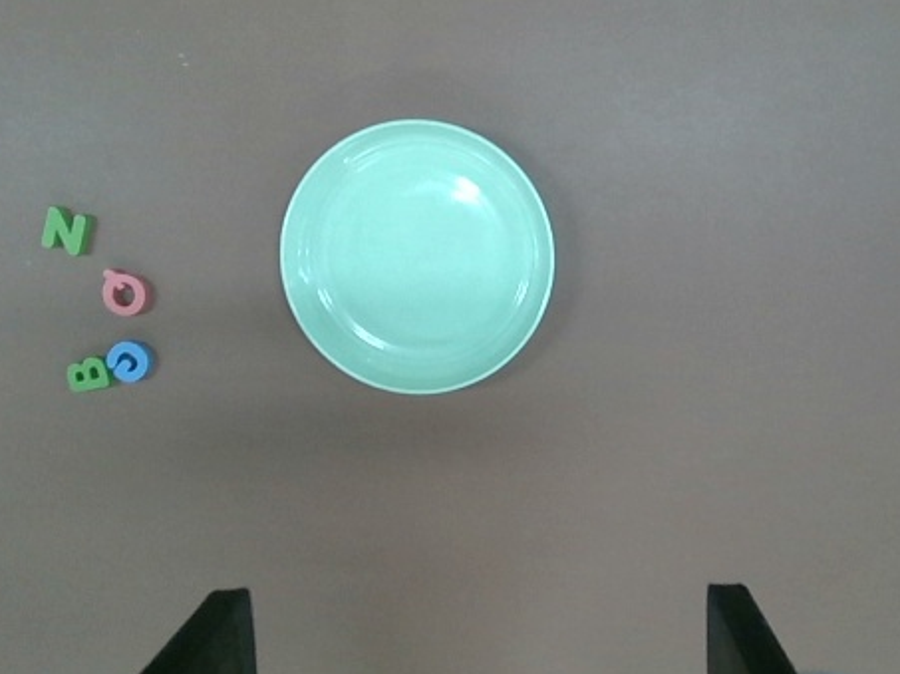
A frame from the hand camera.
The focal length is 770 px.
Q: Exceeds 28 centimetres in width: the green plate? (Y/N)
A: N
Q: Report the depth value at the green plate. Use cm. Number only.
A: 57.6
